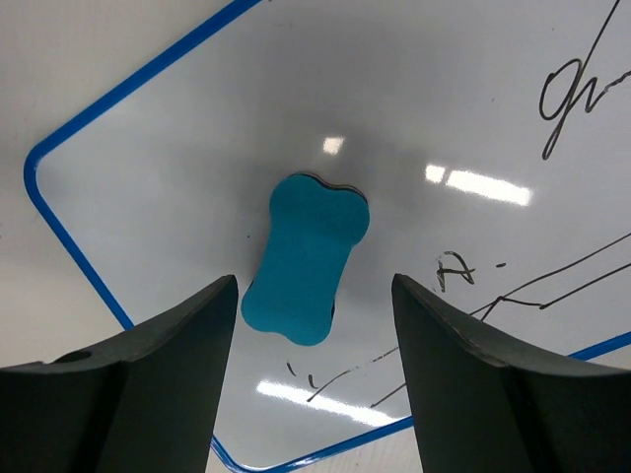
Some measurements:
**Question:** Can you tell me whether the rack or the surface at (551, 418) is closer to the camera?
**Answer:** not in frame

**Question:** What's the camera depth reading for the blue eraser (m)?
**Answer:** approximately 0.169 m

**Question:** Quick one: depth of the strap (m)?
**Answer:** not in view

